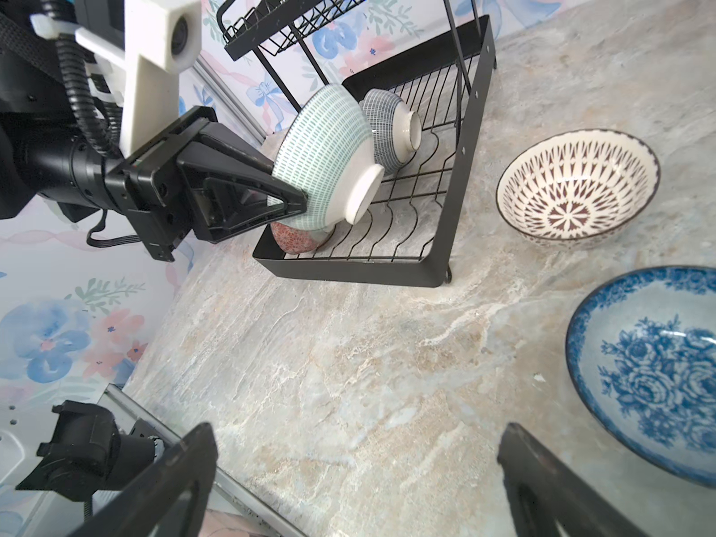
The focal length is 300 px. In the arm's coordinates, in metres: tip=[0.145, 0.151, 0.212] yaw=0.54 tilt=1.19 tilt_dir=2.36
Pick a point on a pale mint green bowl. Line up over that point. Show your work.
Pale mint green bowl: pixel (327, 158)
Where the gripper would land: (499, 489)
Gap right in the picture ≈ -0.031 m
Gap up in the picture ≈ 0.168 m
Picture right, in the arm's axes = (cos(yaw), sin(yaw)) = (cos(0.54), sin(0.54)) = (0.858, 0.514)
Picture up, in the arm's axes = (-sin(yaw), cos(yaw)) = (-0.514, 0.858)
Move = gap right · picture right + gap up · picture up = -0.031 · (0.858, 0.514) + 0.168 · (-0.514, 0.858) = (-0.113, 0.128) m
Target = tip + move = (0.145, 0.151) + (-0.113, 0.128) = (0.032, 0.279) m
Length of the move = √((-0.113)² + 0.128²) = 0.171 m
Lined up to begin with (within 0.02 m)? 0.171 ≥ 0.02, so no
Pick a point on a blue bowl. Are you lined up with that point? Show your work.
Blue bowl: pixel (694, 377)
Where the gripper would land: (499, 489)
Gap right in the picture ≈ 0.142 m
Gap up in the picture ≈ 0.055 m
Picture right, in the arm's axes = (cos(yaw), sin(yaw)) = (cos(0.54), sin(0.54)) = (0.858, 0.514)
Picture up, in the arm's axes = (-sin(yaw), cos(yaw)) = (-0.514, 0.858)
Move = gap right · picture right + gap up · picture up = 0.142 · (0.858, 0.514) + 0.055 · (-0.514, 0.858) = (0.094, 0.120) m
Target = tip + move = (0.145, 0.151) + (0.094, 0.120) = (0.239, 0.271) m
Length of the move = √(0.094² + 0.120²) = 0.152 m
Lined up (within 0.02 m)? 0.152 ≥ 0.02, so no
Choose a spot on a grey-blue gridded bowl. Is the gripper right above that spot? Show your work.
Grey-blue gridded bowl: pixel (392, 125)
Where the gripper would land: (499, 489)
Gap right in the picture ≈ -0.021 m
Gap up in the picture ≈ 0.371 m
Picture right, in the arm's axes = (cos(yaw), sin(yaw)) = (cos(0.54), sin(0.54)) = (0.858, 0.514)
Picture up, in the arm's axes = (-sin(yaw), cos(yaw)) = (-0.514, 0.858)
Move = gap right · picture right + gap up · picture up = -0.021 · (0.858, 0.514) + 0.371 · (-0.514, 0.858) = (-0.209, 0.308) m
Target = tip + move = (0.145, 0.151) + (-0.209, 0.308) = (-0.064, 0.459) m
Length of the move = √((-0.209)² + 0.308²) = 0.372 m
Lined up (within 0.02 m)? 0.372 ≥ 0.02, so no
